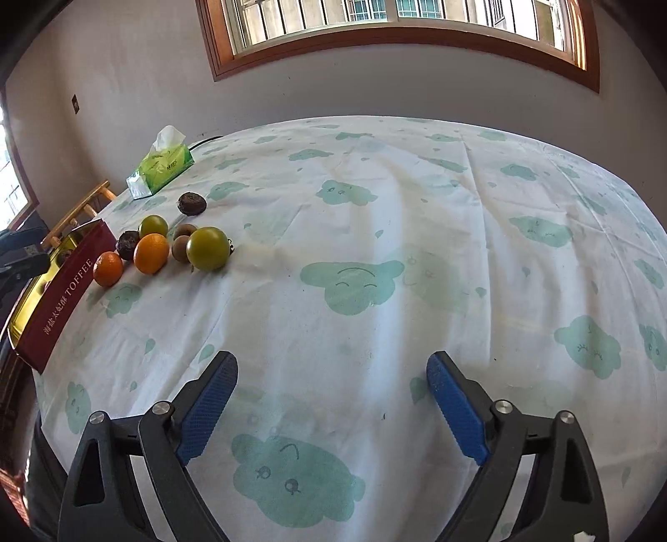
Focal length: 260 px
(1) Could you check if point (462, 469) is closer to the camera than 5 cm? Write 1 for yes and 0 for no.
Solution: 0
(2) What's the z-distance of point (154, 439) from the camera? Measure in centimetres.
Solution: 5.5 cm
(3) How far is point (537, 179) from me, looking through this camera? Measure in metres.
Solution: 0.241 m
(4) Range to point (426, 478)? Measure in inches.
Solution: 3.2 in
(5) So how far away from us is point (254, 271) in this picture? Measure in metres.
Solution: 0.186 m
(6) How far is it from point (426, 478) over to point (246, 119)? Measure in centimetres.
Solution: 122.0 cm
